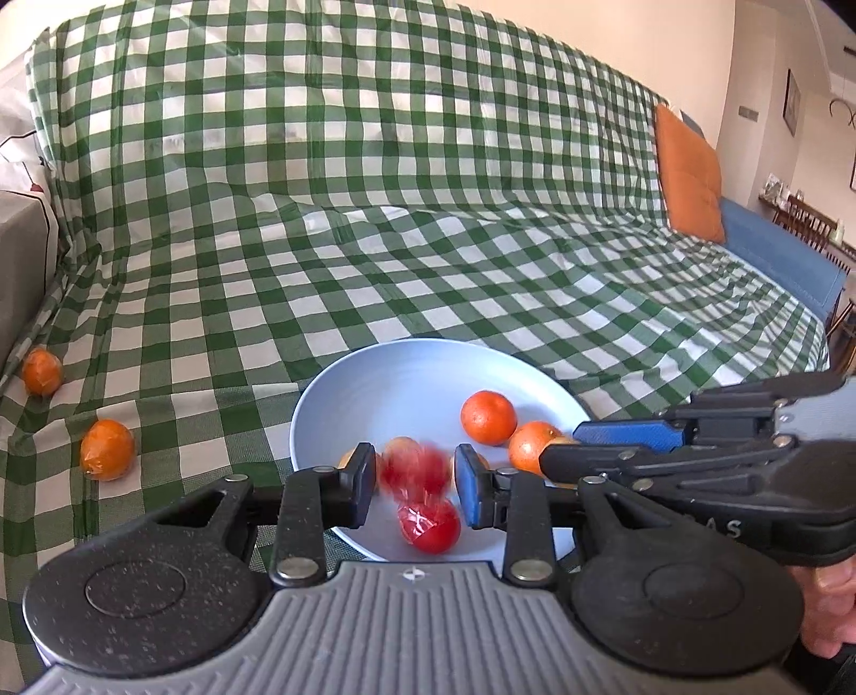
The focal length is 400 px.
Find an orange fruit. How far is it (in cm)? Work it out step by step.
Location: (488, 418)
Endpoints: (468, 398), (508, 437)
Size in pixels = √((508 − 468)² + (437 − 398)²) = 56 px
Real size ≈ 3.6 cm
Distance from the camera = focal length × real size ÷ size in pixels = 400 × 3.6 ÷ 56 = 25.7 cm
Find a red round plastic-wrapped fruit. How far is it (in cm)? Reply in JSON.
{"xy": [429, 524], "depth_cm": 17.0}
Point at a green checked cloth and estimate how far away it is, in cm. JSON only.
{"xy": [283, 186], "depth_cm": 51.2}
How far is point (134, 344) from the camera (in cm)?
28.5
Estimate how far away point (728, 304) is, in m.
0.570
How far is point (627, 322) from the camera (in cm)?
42.7
